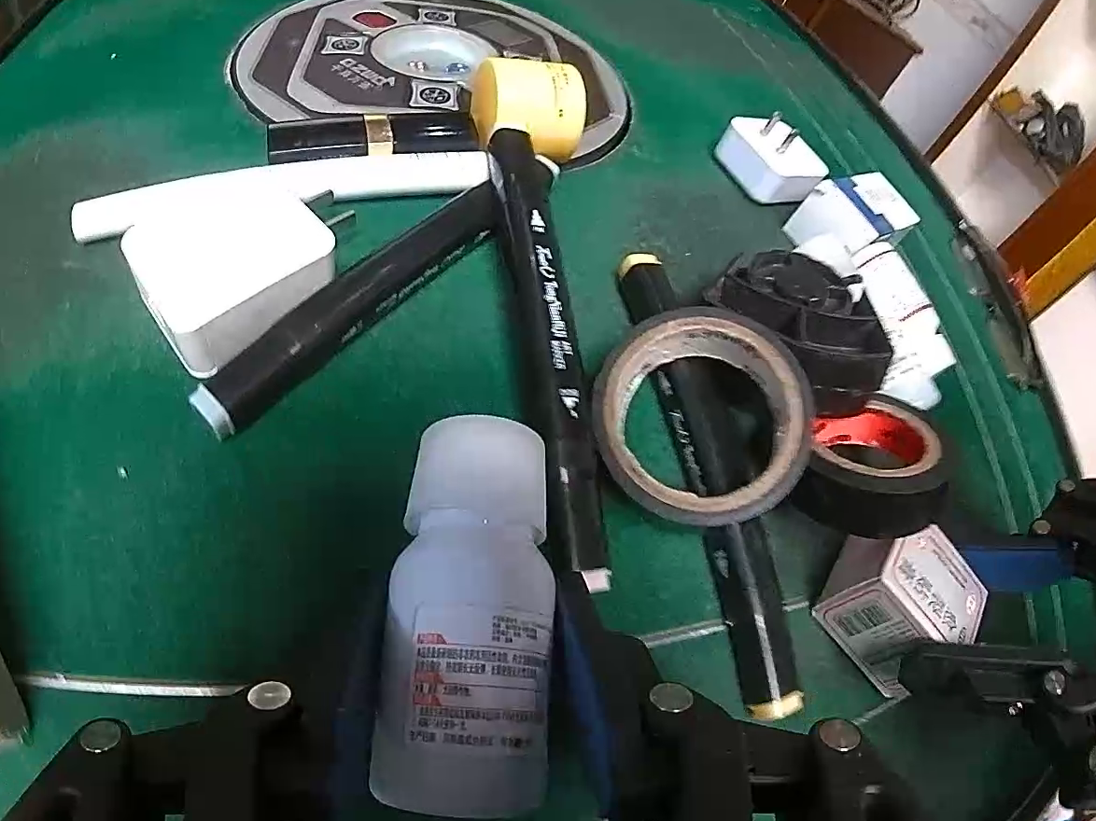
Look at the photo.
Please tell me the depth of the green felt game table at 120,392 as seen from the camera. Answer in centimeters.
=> Approximately 14 centimeters.
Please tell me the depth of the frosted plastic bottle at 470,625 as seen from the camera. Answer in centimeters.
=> Approximately 9 centimeters.
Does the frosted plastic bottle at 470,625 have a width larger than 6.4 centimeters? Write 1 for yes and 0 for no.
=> 0
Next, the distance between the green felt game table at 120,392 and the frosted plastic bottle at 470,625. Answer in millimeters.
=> Approximately 114 millimeters.
